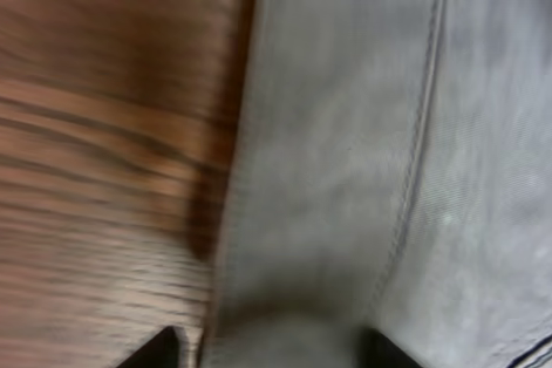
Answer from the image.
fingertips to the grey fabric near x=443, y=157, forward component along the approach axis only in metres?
0.039 m.
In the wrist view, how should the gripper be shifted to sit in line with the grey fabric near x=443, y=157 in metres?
0.051 m to the right, 0.037 m up.
